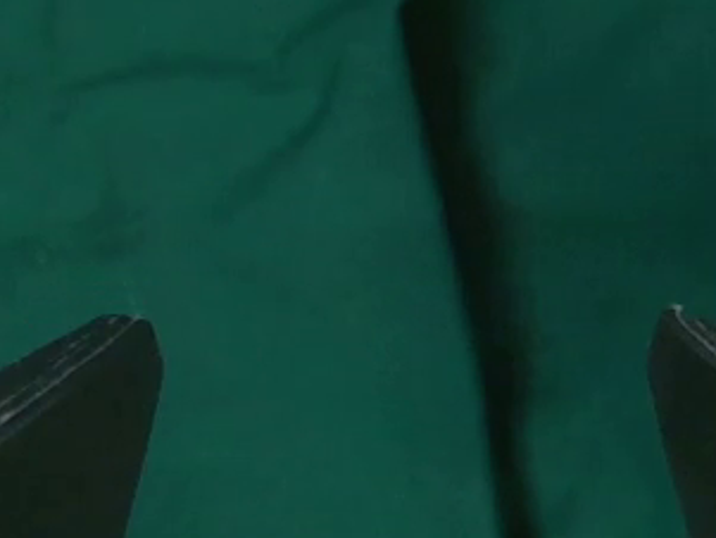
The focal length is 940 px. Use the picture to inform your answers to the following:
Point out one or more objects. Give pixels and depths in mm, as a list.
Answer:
- cloth (196, 67): 233 mm

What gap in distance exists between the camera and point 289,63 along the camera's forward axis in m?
0.220

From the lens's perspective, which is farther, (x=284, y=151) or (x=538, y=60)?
(x=284, y=151)

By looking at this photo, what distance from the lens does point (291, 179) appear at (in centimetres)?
23.0

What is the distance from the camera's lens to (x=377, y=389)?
23.8 centimetres

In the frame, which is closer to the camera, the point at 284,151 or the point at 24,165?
the point at 284,151

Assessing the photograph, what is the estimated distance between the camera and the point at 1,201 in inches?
11.05

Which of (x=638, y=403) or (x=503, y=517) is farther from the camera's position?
(x=503, y=517)

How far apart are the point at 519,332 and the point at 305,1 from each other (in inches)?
3.56

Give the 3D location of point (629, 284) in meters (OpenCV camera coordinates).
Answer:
(0.058, 0.003, 0.199)

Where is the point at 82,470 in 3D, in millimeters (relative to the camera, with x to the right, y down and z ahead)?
(-34, 25, 120)

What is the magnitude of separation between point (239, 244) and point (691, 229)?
11.3 centimetres

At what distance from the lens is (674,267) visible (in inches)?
7.62

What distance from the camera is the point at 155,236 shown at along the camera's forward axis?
0.256 metres

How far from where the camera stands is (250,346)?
25.3cm

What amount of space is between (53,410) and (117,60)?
0.154 m

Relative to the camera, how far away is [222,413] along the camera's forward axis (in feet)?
0.870

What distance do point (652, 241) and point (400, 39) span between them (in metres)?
0.070
